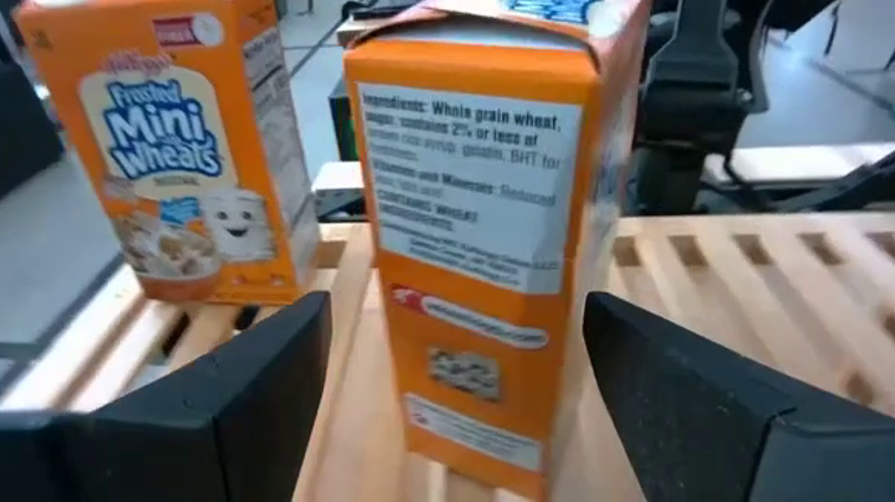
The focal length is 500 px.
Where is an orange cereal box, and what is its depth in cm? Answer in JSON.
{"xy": [154, 40], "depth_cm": 15.5}
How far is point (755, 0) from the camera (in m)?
1.638
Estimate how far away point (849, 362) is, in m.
0.167
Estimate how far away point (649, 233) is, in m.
0.233
